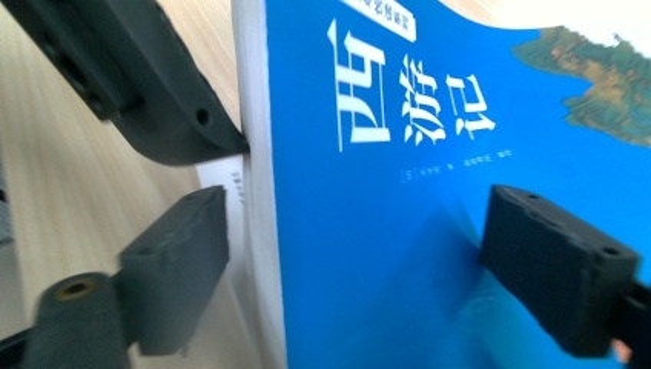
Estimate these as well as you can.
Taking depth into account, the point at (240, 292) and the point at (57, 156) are 10.2 centimeters apart.
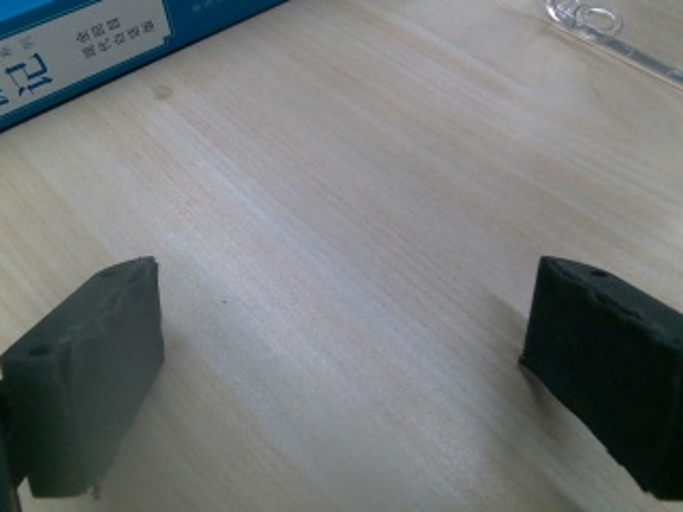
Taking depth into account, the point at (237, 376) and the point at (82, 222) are 6.0 centimeters apart.
